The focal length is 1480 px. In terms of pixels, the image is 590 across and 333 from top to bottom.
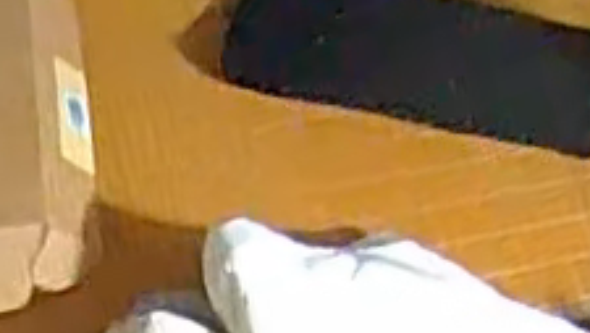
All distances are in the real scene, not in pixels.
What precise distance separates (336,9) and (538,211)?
0.333 m

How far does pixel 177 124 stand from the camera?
164.8cm

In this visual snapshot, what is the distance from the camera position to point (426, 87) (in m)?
1.626

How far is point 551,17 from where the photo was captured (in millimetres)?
1642

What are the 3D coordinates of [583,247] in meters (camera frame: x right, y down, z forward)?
(0.303, 0.085, 1.541)

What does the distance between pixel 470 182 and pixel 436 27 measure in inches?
7.64

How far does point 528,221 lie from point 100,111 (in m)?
0.488

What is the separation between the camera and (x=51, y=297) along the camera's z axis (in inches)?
58.04

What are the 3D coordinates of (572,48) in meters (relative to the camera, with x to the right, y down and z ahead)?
(0.304, -0.129, 1.614)

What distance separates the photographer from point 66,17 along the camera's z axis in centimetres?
158.1

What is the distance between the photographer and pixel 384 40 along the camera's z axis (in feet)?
5.446

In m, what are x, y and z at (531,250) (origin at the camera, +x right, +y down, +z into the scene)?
(0.249, 0.088, 1.549)

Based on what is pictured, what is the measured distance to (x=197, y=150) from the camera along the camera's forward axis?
1.626 meters

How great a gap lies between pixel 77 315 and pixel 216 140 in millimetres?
280

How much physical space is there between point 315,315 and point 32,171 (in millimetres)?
348

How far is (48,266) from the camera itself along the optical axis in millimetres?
1467

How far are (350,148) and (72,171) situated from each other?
11.80 inches

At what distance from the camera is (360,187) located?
1.592m
